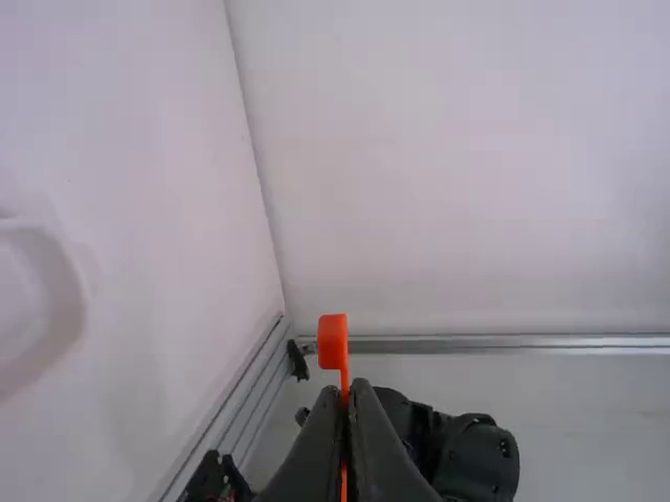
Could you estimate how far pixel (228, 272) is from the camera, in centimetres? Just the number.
77

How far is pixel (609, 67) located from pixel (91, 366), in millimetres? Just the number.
915

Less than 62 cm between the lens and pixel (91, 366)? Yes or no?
yes

